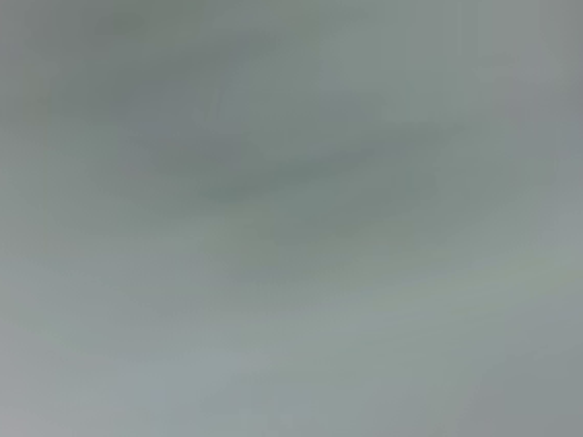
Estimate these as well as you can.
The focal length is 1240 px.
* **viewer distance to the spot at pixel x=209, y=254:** 0.35 m
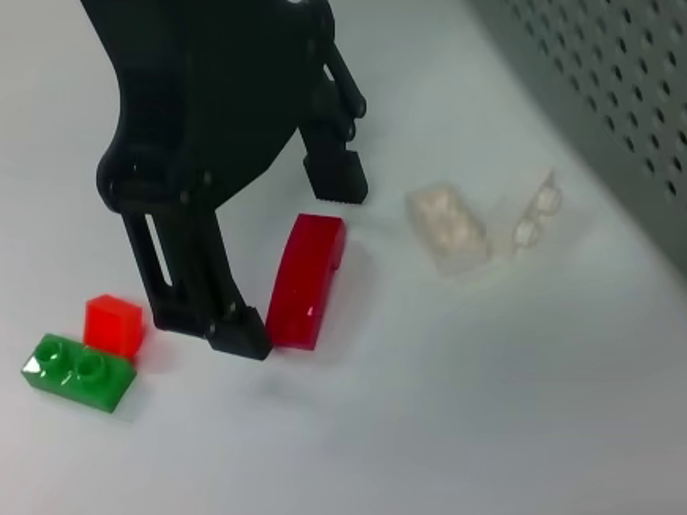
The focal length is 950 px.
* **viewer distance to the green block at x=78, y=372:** 0.30 m
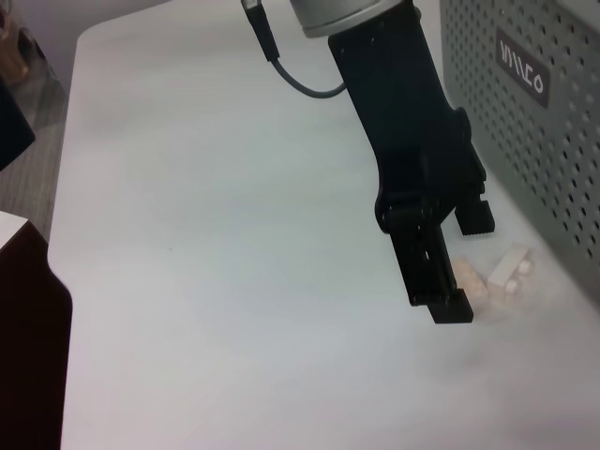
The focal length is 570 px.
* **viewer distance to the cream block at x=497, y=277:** 0.32 m
